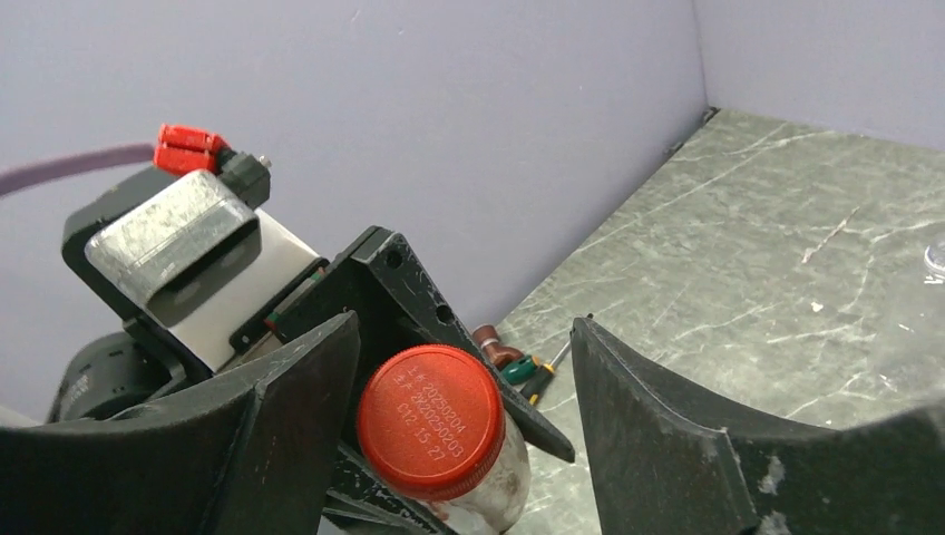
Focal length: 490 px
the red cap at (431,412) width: 1.4 inches
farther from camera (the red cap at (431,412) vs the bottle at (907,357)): the bottle
